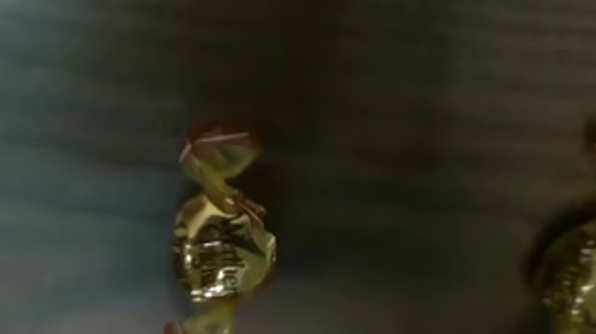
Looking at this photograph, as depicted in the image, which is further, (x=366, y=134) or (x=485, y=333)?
(x=485, y=333)

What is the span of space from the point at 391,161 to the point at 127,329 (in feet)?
0.230

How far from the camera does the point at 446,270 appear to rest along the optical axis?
14.4 cm

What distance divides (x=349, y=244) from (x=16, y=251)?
7.3 cm

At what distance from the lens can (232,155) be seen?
123 millimetres

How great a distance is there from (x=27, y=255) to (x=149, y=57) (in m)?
0.052

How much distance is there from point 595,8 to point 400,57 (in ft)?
0.125

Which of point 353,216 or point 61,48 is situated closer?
point 61,48

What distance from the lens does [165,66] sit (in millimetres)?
118

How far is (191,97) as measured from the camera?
4.77 inches

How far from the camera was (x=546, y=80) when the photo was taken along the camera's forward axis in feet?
0.431

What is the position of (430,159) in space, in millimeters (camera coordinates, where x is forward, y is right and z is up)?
(134, 27, 2)

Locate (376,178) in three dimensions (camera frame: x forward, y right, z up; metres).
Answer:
(0.134, 0.016, -0.002)

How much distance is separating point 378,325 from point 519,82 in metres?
0.062

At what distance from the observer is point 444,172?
5.34 inches

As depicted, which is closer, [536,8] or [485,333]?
[536,8]

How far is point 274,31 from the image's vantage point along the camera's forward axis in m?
0.119

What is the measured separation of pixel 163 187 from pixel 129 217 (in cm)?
1.0

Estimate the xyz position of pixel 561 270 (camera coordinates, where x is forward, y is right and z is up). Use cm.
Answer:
(13.9, 5.4, -2.2)

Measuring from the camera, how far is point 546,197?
141 millimetres

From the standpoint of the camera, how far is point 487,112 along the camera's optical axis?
0.433 feet
